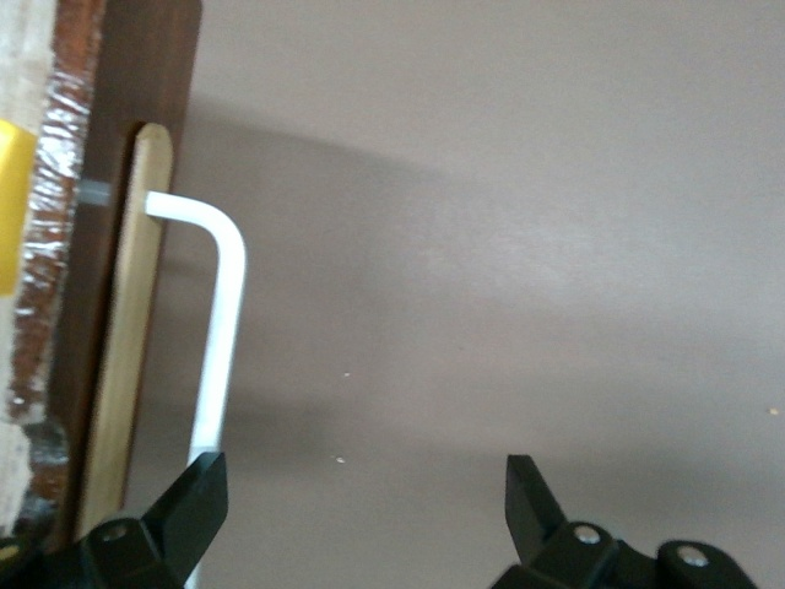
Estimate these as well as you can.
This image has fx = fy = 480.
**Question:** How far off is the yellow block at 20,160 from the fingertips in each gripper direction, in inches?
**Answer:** left by 4.5, then up by 4.3, then forward by 0.1

